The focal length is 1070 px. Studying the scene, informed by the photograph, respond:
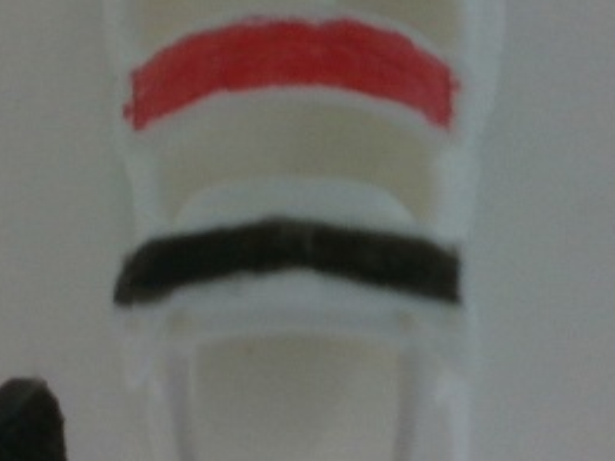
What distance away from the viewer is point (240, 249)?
0.431ft

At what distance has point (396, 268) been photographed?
0.131 m

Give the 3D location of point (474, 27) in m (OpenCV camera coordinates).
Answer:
(0.026, -0.032, 0.168)

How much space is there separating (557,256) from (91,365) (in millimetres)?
80

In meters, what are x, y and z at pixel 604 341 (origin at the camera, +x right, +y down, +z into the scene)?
(0.049, 0.018, 0.176)

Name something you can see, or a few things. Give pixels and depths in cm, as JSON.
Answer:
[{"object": "shoe", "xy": [287, 107], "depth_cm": 13.7}]

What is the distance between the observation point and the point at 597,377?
0.581 ft

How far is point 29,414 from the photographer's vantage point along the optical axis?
10.7cm

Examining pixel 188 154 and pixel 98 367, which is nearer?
pixel 188 154

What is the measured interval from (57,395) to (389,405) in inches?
2.23

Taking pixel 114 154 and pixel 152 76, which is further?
pixel 114 154

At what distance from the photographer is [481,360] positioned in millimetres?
178

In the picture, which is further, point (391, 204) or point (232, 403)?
point (232, 403)

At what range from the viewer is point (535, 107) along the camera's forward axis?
0.171 metres

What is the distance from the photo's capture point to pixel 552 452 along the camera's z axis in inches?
7.08

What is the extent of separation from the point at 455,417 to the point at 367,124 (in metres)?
0.063

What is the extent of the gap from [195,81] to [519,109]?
0.058 meters

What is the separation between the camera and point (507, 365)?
0.178 m
